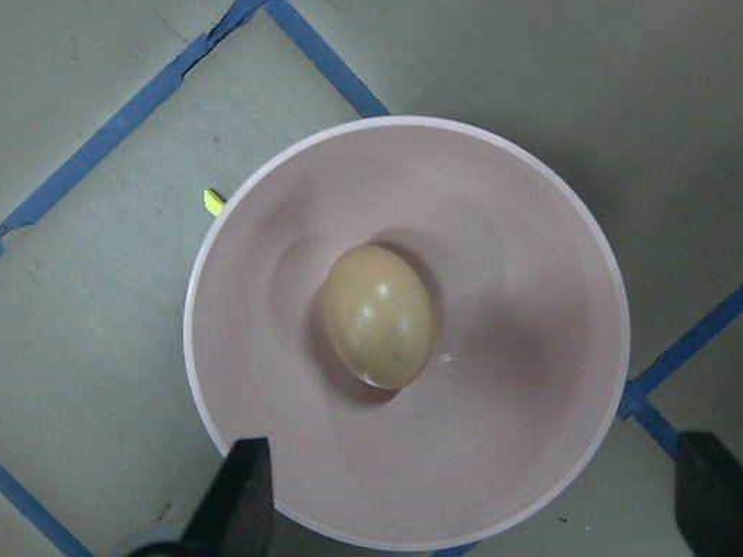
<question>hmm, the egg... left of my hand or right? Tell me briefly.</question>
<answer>Going by the photo, left.</answer>
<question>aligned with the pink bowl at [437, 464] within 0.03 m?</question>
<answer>No</answer>
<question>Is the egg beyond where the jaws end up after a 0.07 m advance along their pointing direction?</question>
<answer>Yes</answer>
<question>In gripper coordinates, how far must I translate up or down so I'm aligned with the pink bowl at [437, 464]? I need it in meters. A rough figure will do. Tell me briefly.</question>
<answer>It's 0.05 m down in the gripper's frame.</answer>
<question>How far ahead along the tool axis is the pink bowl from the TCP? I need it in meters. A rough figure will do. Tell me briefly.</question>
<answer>About 0.09 m along the axis.</answer>
